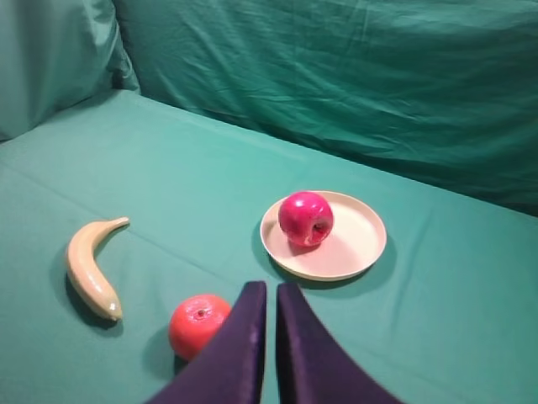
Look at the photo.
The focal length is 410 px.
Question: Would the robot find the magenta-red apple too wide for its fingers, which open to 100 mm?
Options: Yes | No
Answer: No

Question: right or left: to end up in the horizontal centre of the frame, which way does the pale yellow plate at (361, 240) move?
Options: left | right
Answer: left

